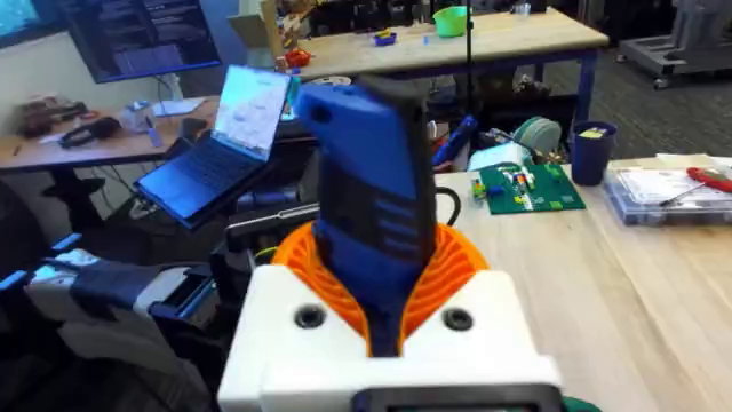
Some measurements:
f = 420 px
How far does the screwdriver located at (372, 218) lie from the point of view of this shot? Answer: about 158 millimeters
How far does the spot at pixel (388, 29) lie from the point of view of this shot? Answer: about 2658 millimeters
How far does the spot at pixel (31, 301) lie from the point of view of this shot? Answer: about 441 millimeters
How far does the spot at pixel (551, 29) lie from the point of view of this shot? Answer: about 2247 millimeters
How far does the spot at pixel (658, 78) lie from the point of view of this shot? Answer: about 3352 millimeters
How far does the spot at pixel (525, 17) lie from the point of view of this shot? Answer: about 2535 millimeters
